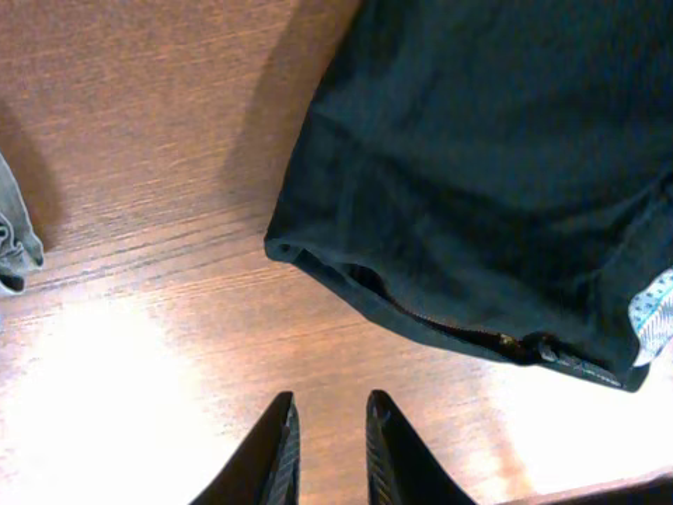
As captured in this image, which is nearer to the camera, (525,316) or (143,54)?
(143,54)

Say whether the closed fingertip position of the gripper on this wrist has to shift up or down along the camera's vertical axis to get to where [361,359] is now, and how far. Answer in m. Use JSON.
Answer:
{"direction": "down", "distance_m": 0.038}

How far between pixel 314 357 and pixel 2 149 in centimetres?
20.9

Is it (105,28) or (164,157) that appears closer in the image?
(105,28)

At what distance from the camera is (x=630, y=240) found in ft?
0.886

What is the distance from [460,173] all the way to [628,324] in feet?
0.500

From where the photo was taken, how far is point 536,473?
377mm

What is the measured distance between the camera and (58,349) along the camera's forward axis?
28.3 cm

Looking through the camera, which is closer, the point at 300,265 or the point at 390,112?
the point at 390,112

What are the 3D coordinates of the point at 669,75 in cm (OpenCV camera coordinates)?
(17.4, -9.3, 23.5)

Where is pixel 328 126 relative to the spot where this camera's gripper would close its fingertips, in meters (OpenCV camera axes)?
(-0.003, -0.098, 0.138)

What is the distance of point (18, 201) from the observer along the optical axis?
22.3 cm

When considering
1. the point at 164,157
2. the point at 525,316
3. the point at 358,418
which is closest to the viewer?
the point at 164,157

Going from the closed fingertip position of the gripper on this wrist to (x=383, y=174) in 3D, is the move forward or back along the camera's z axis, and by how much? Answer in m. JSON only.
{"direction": "forward", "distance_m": 0.152}

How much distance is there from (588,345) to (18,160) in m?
0.342

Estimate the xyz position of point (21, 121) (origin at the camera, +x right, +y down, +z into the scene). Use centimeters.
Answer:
(-15.4, -6.4, 22.1)

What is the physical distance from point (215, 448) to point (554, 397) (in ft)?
0.833

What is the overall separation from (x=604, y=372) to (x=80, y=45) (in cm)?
35.2

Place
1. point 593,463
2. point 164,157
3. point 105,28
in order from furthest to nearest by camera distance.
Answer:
point 593,463, point 164,157, point 105,28

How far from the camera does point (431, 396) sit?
32.6 centimetres

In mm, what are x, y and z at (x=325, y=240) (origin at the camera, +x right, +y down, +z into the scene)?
(-6, -7, 251)

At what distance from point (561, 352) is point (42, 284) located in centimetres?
32.0

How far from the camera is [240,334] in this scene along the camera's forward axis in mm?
288

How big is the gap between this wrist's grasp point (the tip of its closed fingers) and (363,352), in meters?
0.212

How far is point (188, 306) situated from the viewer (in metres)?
0.276

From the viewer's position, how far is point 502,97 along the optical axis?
234mm

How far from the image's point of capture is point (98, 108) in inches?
8.76
